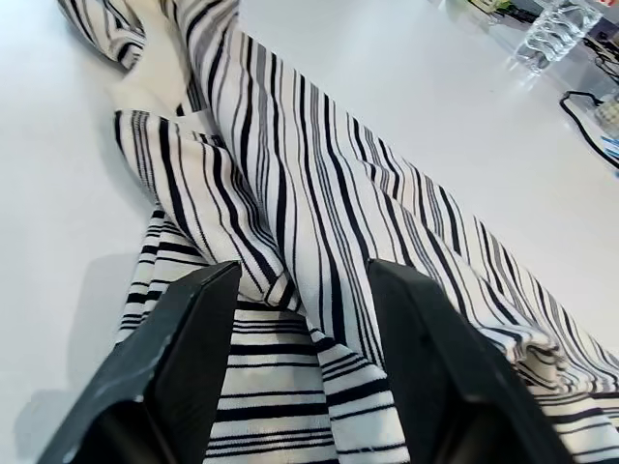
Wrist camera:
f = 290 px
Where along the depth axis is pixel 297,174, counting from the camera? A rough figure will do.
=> The z-distance from the camera to pixel 297,174 is 6 in.
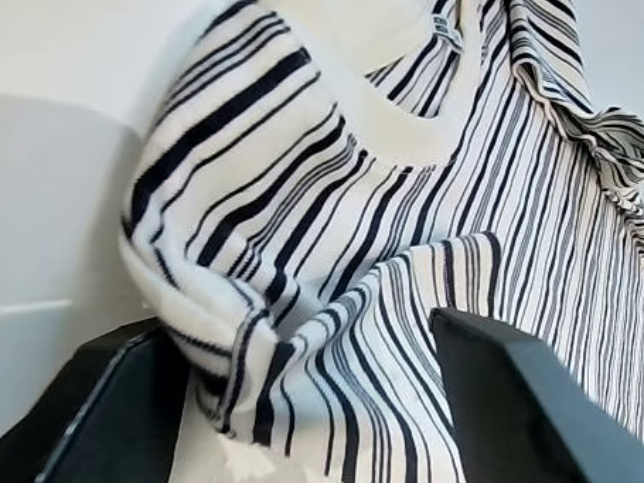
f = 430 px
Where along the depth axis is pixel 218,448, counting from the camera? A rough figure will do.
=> The z-distance from the camera to pixel 218,448 is 4 in.
